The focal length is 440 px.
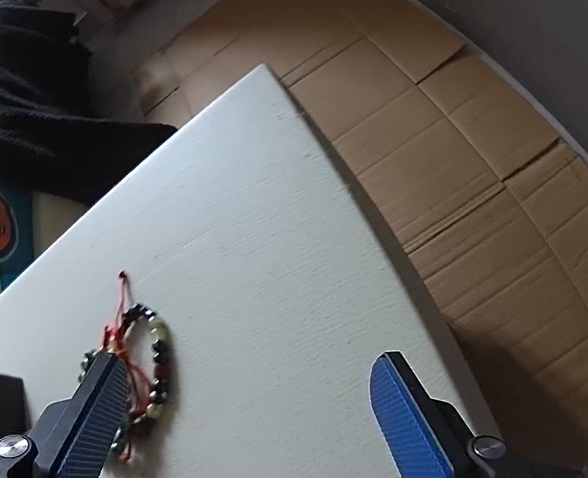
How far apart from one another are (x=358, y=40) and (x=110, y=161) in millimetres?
558

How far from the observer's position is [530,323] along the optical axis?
0.514 meters

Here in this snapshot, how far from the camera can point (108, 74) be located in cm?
124.7

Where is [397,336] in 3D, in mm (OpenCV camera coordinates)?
(42, 38, 168)

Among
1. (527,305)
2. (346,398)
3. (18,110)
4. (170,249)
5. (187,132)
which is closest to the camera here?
(346,398)

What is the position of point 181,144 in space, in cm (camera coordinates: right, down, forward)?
(-7.1, -6.1, 26.9)

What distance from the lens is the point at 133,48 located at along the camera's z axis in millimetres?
1229

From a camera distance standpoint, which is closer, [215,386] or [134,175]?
[215,386]

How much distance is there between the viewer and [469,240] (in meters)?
0.594

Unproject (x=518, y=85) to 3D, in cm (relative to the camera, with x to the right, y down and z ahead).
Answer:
(37.9, -25.3, 62.9)

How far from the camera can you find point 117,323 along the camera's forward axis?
9.24 inches

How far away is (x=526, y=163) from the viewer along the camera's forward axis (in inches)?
23.17

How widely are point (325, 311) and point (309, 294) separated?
0.036 ft

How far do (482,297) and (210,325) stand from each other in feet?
1.503

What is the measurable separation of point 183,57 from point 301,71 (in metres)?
0.406

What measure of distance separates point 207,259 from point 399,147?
543 millimetres

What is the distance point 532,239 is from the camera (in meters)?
0.550

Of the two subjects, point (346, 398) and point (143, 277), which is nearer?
point (346, 398)

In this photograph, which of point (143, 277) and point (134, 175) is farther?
point (134, 175)

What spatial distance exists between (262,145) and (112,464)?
0.201m

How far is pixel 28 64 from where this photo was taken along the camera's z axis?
0.843m

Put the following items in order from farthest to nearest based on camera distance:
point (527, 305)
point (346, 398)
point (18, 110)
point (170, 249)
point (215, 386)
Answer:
1. point (18, 110)
2. point (527, 305)
3. point (170, 249)
4. point (215, 386)
5. point (346, 398)

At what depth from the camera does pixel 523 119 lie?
2.003 ft
